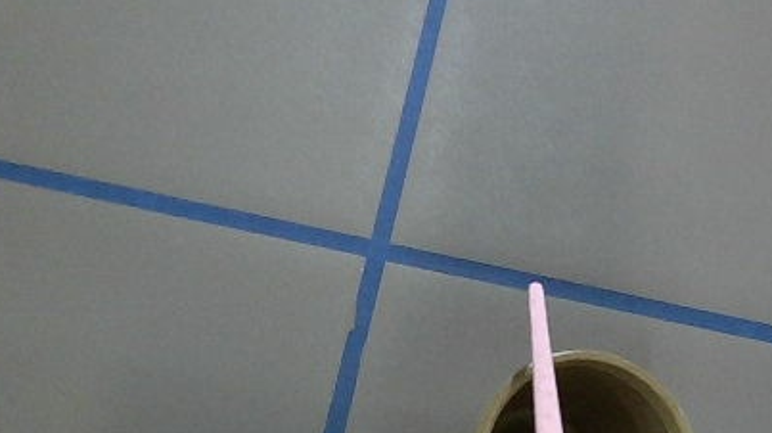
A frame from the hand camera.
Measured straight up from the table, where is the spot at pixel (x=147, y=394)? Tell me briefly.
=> Measured up from the table, the spot at pixel (x=147, y=394) is at 0.0 centimeters.
